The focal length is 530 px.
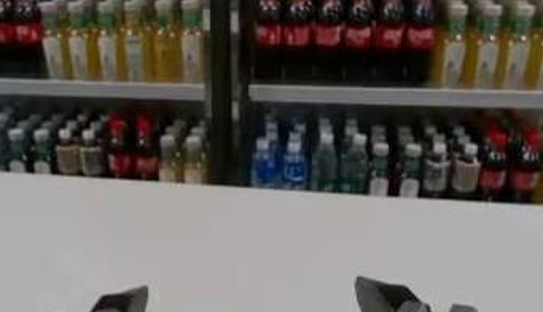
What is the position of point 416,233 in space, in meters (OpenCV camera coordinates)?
(0.145, 0.078, 0.538)

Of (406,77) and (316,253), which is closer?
(316,253)

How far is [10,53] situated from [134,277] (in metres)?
1.114

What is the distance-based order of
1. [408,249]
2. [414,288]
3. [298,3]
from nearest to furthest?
[414,288] < [408,249] < [298,3]

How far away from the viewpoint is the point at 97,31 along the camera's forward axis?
1343mm

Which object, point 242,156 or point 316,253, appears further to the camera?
point 242,156

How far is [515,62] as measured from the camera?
4.085 ft

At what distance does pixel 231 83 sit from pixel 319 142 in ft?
0.941

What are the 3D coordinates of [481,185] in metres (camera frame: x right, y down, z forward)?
(0.516, 0.074, 1.328)

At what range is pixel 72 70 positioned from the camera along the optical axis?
1.343m

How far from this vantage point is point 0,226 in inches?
20.76

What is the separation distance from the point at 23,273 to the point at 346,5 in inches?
39.82

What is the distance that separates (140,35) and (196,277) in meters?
0.968

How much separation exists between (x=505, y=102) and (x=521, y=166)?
0.554 feet

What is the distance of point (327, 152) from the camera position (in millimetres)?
1335

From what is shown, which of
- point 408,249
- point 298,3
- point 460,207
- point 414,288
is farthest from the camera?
point 298,3

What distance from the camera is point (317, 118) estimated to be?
148.8 centimetres

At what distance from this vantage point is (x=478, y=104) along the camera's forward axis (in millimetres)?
1263

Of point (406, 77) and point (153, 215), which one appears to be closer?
point (153, 215)

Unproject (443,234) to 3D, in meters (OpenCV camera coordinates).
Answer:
(0.172, 0.080, 0.536)

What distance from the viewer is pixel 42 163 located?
141.9 centimetres

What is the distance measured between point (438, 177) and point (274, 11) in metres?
0.565

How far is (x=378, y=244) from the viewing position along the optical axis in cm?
51.8
